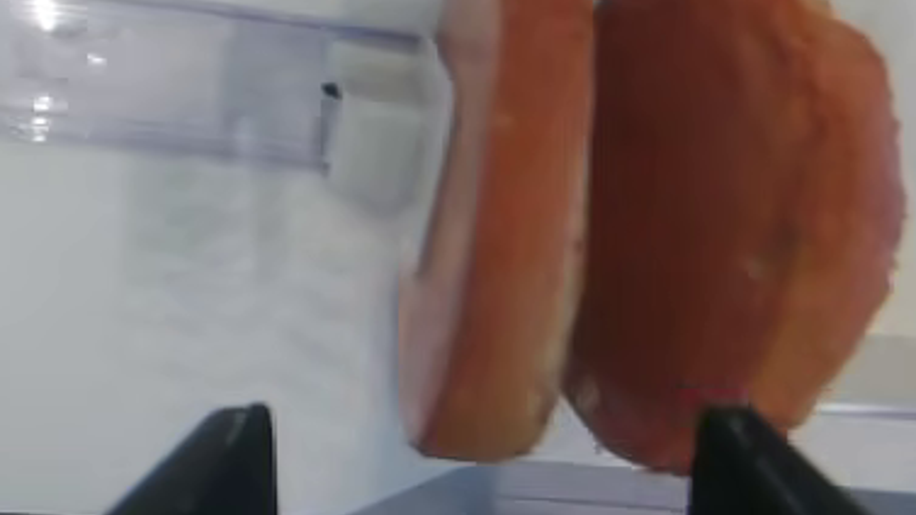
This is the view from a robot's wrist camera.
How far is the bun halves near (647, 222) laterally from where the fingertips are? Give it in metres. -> Just about 0.03 m right.
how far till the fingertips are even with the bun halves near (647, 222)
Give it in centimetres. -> The bun halves near (647, 222) is 9 cm ahead.
